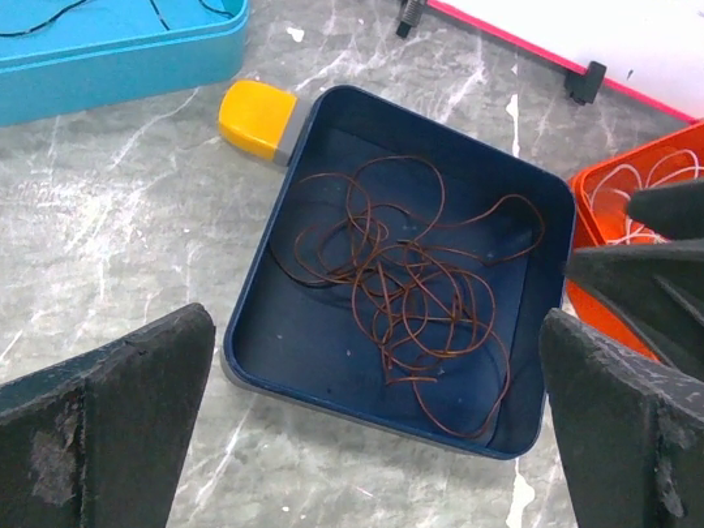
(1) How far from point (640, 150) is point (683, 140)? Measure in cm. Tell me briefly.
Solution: Straight-line distance, point (683, 140) to point (640, 150): 6.5 cm.
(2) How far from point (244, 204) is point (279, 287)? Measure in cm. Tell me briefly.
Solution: Straight-line distance, point (279, 287) to point (244, 204): 5.9 cm.
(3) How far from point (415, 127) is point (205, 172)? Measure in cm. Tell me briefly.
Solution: Straight-line distance, point (205, 172) to point (415, 127): 13.7 cm.
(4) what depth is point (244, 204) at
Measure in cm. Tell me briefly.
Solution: The camera sees point (244, 204) at a depth of 36.5 cm.
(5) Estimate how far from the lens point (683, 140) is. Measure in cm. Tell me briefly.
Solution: The camera is separated from point (683, 140) by 42.1 cm.
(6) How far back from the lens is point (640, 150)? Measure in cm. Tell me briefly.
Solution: The distance between the lens and point (640, 150) is 38.8 cm.
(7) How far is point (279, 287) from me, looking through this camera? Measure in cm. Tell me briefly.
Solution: Point (279, 287) has a depth from the camera of 35.6 cm.
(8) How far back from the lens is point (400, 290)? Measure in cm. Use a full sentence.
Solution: As far as I can tell, point (400, 290) is 37.5 cm from the camera.
